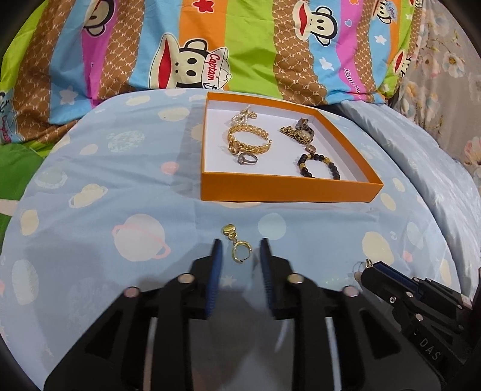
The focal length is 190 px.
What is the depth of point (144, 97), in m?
0.30
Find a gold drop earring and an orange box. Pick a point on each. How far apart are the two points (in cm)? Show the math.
Gold drop earring: at (237, 250), depth ≈ 13.3 cm
Orange box: at (289, 192), depth ≈ 16.0 cm
Offset across the image ≈ 6.2 cm
Depth offset = 16.0 - 13.3 = 2.7 cm
Total distance = √(offset across the image² + depth offset²) = √(6.2² + 2.7²) = 6.8 cm
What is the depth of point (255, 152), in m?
0.21
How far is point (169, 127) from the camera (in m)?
0.23
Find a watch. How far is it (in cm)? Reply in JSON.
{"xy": [298, 131], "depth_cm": 25.4}
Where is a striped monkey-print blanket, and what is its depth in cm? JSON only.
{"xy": [210, 45], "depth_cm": 37.0}
